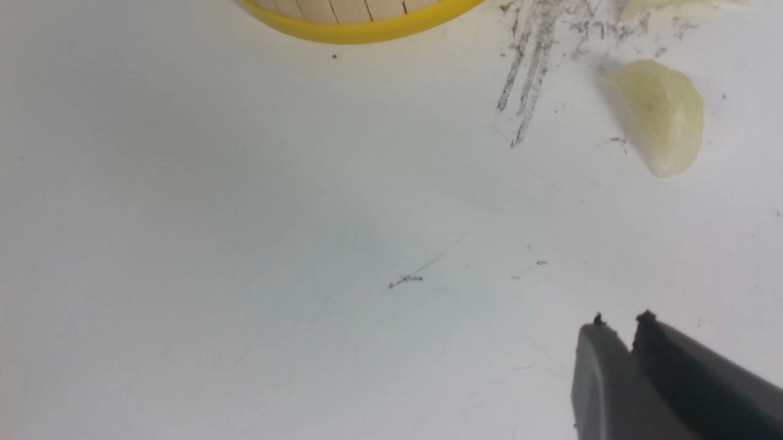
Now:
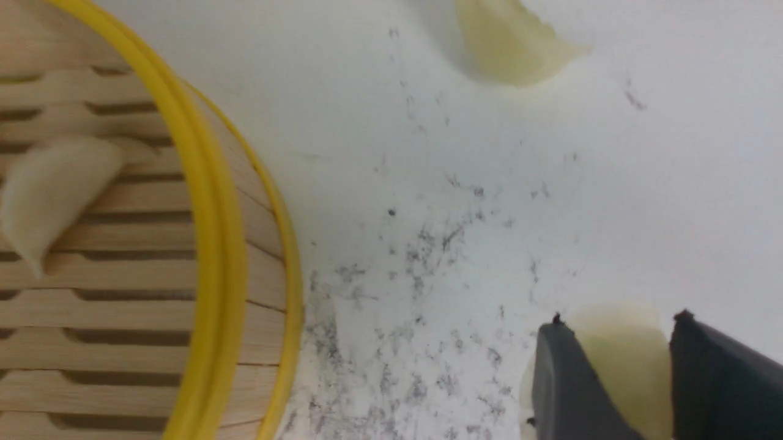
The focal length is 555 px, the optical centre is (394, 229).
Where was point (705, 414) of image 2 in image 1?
on the gripper
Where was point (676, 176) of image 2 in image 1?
out of view
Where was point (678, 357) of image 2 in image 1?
on the gripper
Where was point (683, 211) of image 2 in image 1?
out of view
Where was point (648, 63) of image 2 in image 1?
out of view
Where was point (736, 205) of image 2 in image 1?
out of view
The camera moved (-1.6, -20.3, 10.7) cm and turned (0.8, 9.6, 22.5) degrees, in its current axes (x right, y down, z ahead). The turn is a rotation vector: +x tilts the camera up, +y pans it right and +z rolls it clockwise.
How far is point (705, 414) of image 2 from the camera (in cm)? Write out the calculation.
Same point in image 1: it moves with the camera, so can't triangulate
Depth by eye: about 10.9 cm
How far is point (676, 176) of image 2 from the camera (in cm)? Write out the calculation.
Same point in image 1: out of view, so can't triangulate
Depth by eye: about 20.6 cm
